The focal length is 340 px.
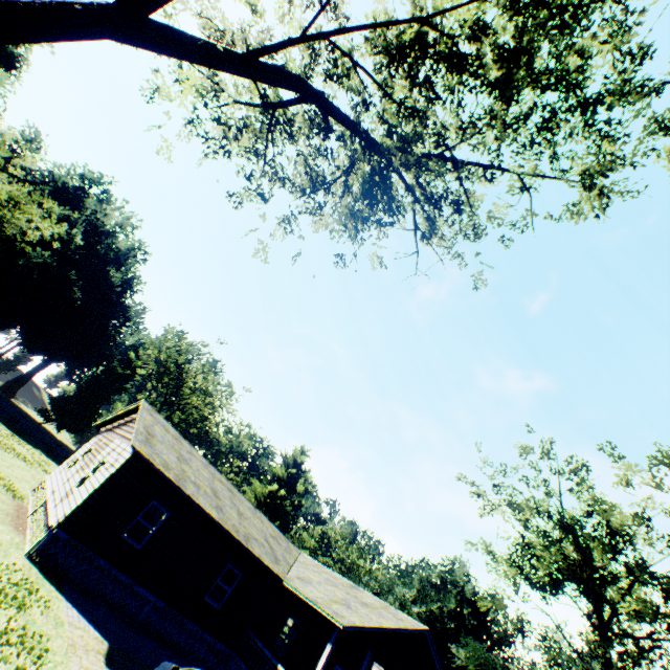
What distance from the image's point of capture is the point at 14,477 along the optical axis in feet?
63.3

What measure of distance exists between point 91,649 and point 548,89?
19.2 m

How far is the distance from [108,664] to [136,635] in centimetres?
394

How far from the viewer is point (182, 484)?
47.0 feet

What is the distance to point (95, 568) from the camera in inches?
508

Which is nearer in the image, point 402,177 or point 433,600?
point 402,177

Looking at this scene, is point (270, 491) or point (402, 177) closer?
point (402, 177)

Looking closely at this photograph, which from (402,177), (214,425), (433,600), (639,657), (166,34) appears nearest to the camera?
(166,34)

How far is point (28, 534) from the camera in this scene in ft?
43.9

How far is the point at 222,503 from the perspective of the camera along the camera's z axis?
56.1ft

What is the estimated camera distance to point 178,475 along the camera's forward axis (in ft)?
48.1

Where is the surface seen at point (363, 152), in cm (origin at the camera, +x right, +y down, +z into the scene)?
(90, -573, 1051)

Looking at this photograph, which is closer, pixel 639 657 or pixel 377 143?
pixel 377 143

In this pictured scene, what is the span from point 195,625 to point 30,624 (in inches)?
331

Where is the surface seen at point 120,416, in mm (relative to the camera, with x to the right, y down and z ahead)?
(-13261, 5025, 20750)

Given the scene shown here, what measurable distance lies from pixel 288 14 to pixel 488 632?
72603mm

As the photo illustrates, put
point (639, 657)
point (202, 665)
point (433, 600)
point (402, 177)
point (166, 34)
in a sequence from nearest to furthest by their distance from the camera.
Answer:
1. point (166, 34)
2. point (402, 177)
3. point (202, 665)
4. point (639, 657)
5. point (433, 600)

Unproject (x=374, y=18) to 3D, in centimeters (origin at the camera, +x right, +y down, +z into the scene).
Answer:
(100, -808, 855)

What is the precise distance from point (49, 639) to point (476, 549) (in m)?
28.1

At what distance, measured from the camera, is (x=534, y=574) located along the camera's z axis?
91.2ft

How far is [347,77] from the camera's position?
32.4ft

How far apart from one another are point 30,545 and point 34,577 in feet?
7.05

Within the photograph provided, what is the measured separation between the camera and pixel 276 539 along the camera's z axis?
2097cm
